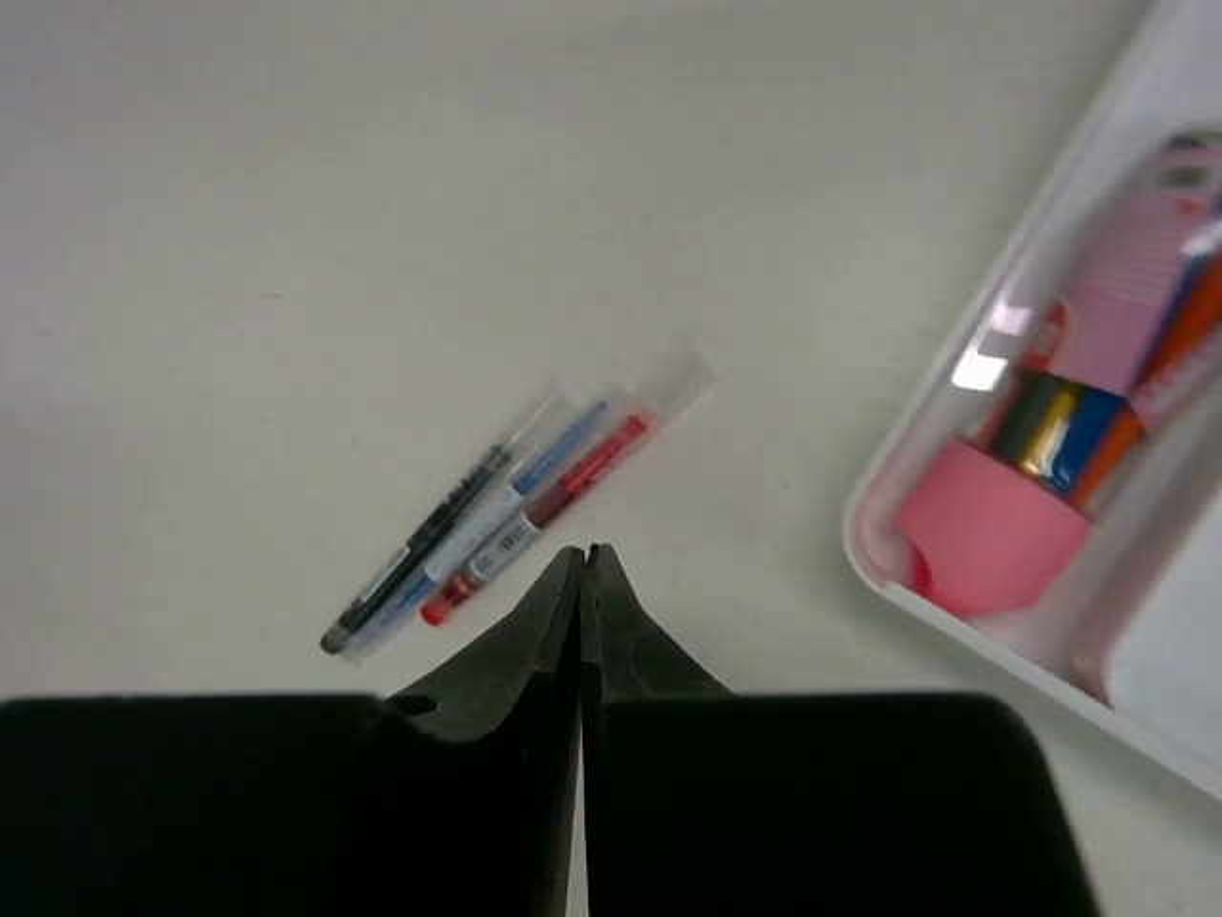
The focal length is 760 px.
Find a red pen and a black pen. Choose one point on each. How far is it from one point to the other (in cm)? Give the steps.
Red pen: at (676, 386), depth ~ 26.1 cm
Black pen: at (554, 405), depth ~ 27.6 cm
Gap in the image plane ~ 4.4 cm
Depth gap = 27.6 - 26.1 = 1.5 cm
Distance = sqrt(gap in the image plane**2 + depth gap**2) = sqrt(4.4**2 + 1.5**2) = 4.6 cm
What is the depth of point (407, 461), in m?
0.298
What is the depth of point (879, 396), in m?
0.237
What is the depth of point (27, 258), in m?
0.391
